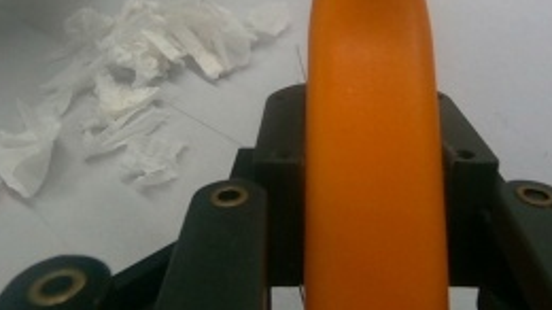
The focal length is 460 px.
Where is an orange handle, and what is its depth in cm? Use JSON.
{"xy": [374, 209], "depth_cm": 7.1}
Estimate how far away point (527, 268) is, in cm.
5.9
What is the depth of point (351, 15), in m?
0.083
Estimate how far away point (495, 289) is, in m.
0.073
